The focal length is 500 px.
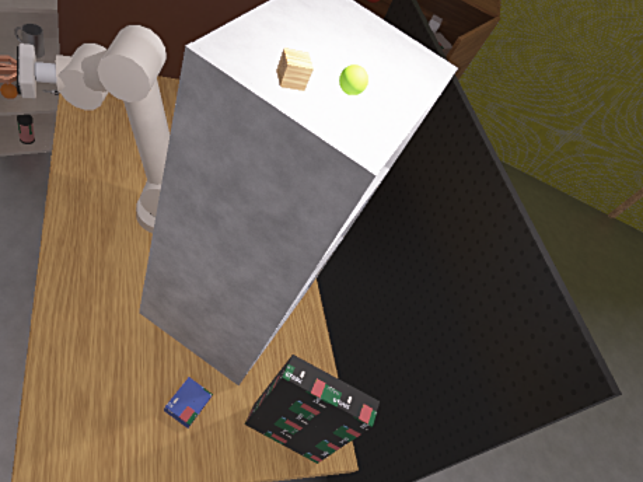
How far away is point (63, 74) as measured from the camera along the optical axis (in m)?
1.132

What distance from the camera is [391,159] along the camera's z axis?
106.1 centimetres

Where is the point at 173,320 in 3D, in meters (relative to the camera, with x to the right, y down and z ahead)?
(-0.346, 0.184, 1.150)

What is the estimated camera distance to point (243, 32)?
73.6 centimetres

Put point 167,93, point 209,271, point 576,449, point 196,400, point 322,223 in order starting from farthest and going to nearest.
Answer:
point 576,449, point 167,93, point 196,400, point 209,271, point 322,223

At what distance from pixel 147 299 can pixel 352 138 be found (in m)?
0.697

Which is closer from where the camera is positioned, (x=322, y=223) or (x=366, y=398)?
(x=322, y=223)

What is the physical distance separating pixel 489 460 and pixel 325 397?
1.697 m

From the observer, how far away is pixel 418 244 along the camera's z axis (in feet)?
4.955

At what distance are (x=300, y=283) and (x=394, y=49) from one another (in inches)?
16.63

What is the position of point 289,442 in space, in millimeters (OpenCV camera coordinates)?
(-73, 457, 1124)

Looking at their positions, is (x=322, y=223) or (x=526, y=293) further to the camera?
(x=526, y=293)

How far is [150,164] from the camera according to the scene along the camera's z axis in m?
1.204

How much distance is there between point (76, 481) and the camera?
95.2 cm

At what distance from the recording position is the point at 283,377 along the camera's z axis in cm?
93.2

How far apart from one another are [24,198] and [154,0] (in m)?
1.185

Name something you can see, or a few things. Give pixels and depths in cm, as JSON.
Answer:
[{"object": "ball", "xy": [353, 80], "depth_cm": 70.6}, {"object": "block", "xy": [294, 69], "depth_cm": 67.1}, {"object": "box", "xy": [311, 411], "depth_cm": 98.4}]

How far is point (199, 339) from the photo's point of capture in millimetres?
1146
